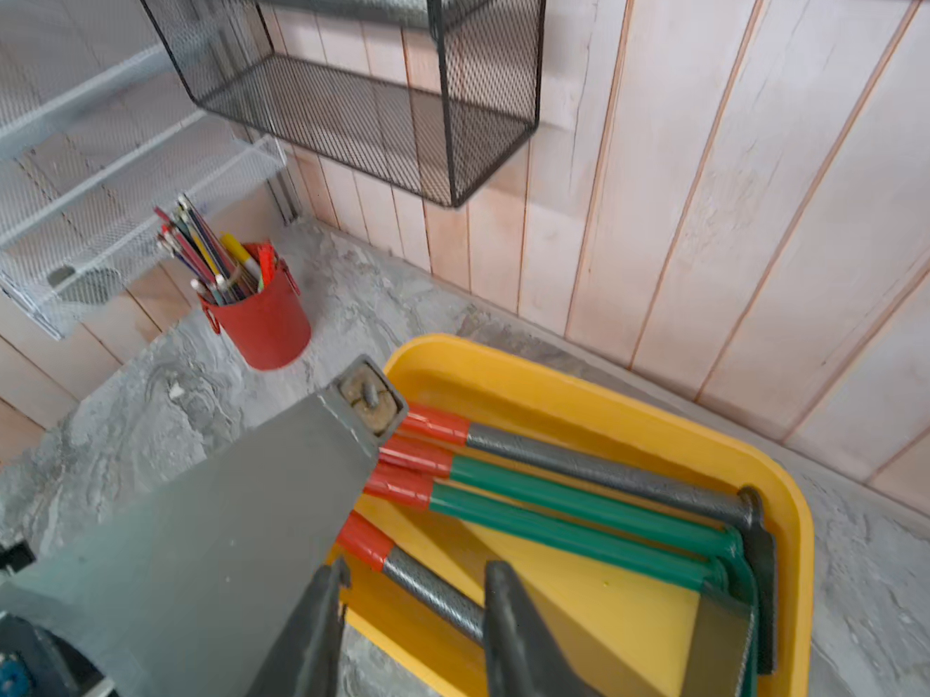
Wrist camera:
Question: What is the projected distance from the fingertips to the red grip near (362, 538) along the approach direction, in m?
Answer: 0.20 m.

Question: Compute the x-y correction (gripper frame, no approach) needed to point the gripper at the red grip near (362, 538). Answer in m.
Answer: You'd move 0.05 m left and 0.22 m down.

